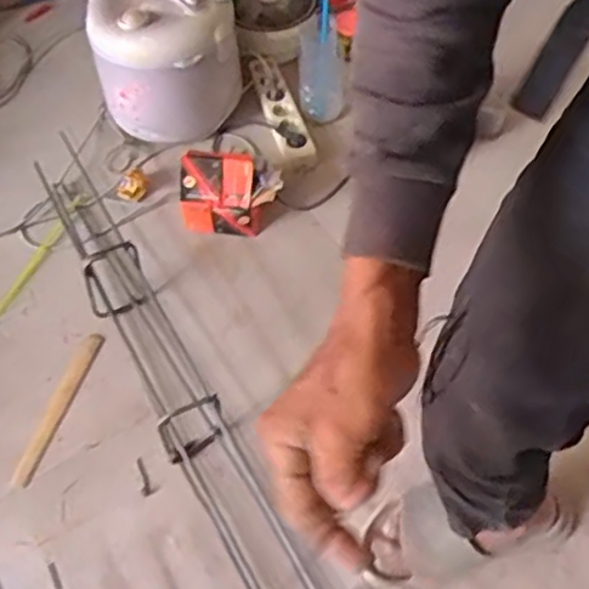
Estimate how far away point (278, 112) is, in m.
1.460
